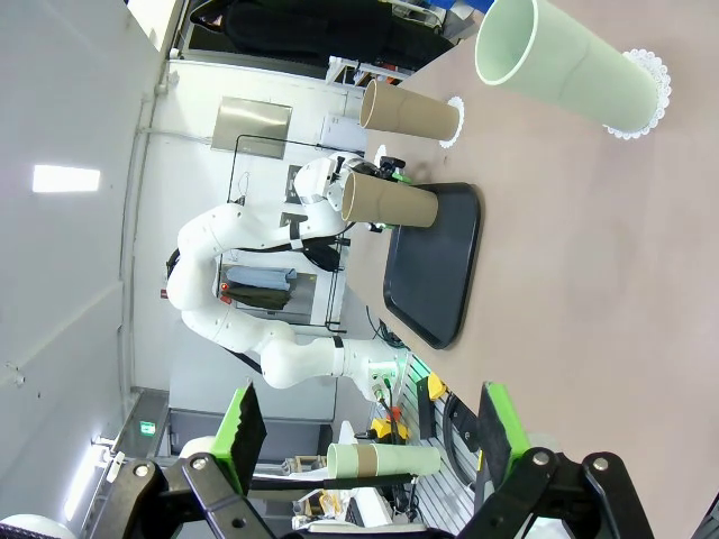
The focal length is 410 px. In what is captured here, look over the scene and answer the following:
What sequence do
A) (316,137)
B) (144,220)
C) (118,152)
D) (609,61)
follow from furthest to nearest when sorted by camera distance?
(316,137) → (144,220) → (118,152) → (609,61)

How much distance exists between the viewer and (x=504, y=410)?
0.387 feet

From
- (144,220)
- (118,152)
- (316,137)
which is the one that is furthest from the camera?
(316,137)

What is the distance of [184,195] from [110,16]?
210.8cm

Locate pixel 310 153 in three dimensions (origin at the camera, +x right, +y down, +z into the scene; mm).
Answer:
(-530, -1336, 4180)

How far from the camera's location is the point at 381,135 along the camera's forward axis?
42.91 inches

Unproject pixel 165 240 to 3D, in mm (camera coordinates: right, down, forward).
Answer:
(-2022, -402, 3919)

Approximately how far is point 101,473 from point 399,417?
12.047 ft

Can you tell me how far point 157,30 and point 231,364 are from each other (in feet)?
11.728

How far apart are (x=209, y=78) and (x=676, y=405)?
4.591m

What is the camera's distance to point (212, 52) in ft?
12.376

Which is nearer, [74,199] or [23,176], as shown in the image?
[23,176]

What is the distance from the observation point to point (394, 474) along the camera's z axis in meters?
0.823

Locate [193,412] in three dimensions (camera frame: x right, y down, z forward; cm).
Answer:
(-195.0, 155.4, 435.5)

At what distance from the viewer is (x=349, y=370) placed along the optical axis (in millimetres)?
1117

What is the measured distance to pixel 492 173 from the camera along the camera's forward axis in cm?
54.9

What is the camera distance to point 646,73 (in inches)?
10.66

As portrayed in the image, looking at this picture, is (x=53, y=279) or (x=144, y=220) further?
(x=144, y=220)

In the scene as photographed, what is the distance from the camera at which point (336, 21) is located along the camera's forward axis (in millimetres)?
2075

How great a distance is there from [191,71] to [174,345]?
294.8 cm

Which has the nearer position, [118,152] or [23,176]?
[23,176]

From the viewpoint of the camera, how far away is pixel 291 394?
4.488 metres

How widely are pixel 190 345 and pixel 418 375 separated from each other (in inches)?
145.09
